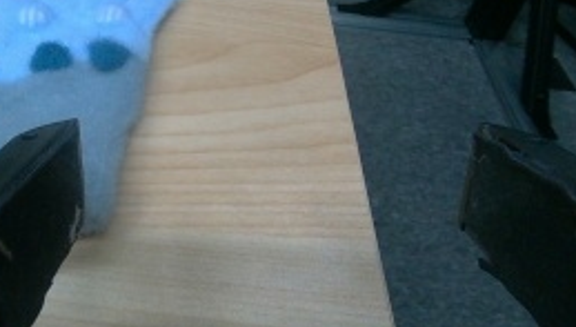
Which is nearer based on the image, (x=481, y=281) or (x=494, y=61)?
(x=481, y=281)

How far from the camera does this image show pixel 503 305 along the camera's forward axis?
2.851 feet

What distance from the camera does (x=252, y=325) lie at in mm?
121

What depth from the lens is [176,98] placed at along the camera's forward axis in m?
0.163

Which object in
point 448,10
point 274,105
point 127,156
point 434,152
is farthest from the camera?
point 448,10

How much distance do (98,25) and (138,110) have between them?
0.143ft

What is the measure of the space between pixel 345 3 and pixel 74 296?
132.1 centimetres

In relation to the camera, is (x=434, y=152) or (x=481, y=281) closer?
(x=481, y=281)

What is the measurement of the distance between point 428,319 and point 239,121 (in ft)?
2.474

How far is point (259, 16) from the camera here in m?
0.200

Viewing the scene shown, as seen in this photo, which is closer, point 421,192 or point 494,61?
point 421,192

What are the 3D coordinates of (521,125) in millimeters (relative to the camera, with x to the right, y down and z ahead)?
(524, -89, 1168)

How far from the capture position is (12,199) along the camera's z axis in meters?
0.064

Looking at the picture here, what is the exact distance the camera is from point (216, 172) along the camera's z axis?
147 mm

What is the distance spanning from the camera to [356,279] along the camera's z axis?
0.134 meters

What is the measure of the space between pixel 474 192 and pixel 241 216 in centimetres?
6.6

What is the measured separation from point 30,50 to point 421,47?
124.4 cm

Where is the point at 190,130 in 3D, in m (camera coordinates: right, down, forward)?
(-0.032, -0.011, 0.155)

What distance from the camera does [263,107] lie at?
0.548 ft

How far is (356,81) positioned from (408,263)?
458 millimetres

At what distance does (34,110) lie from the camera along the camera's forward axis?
131 millimetres

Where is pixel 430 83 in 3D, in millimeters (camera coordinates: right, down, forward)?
(337, -194, 1202)

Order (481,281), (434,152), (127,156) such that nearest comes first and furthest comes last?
(127,156) → (481,281) → (434,152)
